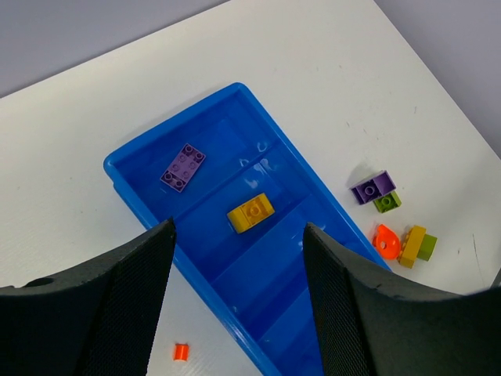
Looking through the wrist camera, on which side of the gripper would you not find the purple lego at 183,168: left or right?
Right

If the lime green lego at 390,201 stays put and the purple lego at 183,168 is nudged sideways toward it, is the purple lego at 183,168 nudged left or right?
Right

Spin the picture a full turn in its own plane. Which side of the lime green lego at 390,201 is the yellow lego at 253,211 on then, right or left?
Left

